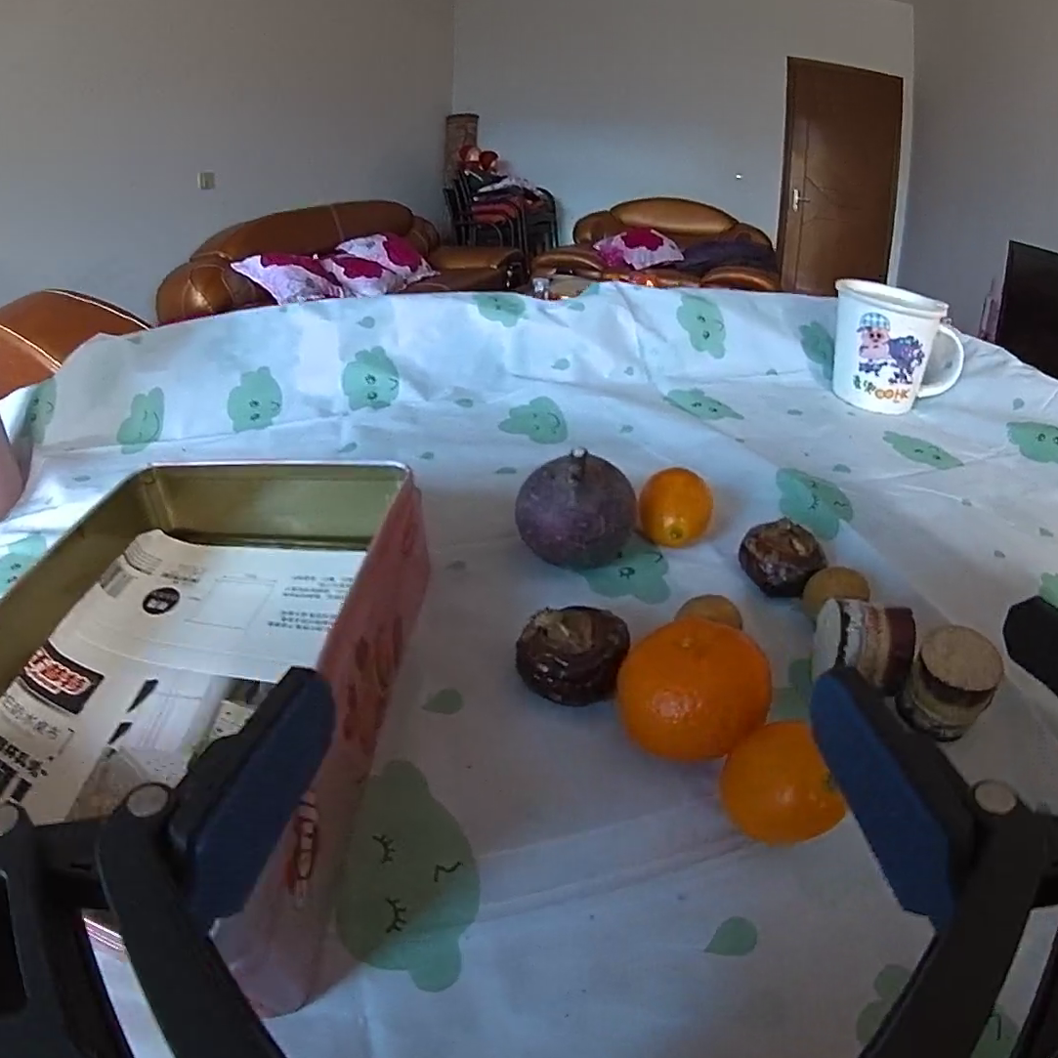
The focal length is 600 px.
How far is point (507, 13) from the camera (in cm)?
348.9
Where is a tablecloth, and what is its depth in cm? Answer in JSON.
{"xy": [588, 959], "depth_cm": 11.5}
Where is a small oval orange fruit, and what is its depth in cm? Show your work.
Location: (672, 507)
Endpoints: (676, 467), (676, 548)
Span in pixels = 548 - 467 = 81 px
Actual span ≈ 3.7 cm
Depth = focal length · actual span / span in pixels = 600 · 3.7 / 81 = 27.4 cm
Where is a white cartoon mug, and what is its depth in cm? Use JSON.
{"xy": [885, 360], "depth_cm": 42.0}
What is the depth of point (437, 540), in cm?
27.0
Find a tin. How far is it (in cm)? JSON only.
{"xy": [384, 619], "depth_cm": 18.6}
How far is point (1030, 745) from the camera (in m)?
0.159
